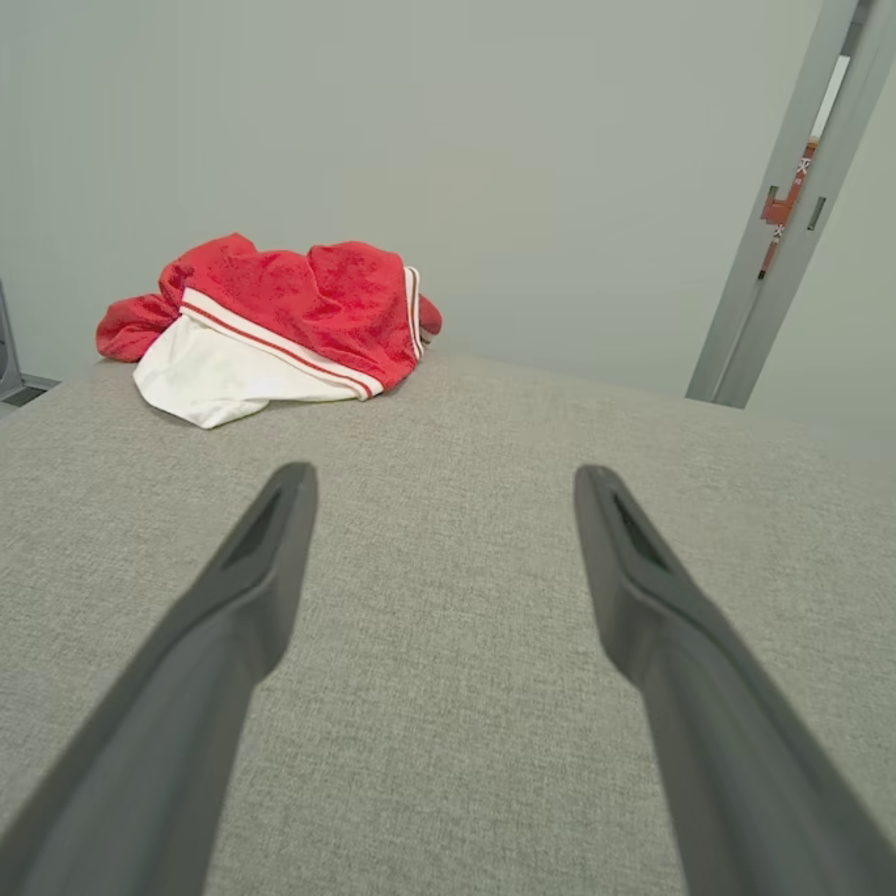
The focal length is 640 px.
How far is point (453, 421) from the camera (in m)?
0.394
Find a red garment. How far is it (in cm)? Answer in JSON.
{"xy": [326, 299], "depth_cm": 44.2}
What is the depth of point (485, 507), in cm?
32.0
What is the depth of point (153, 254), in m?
0.835
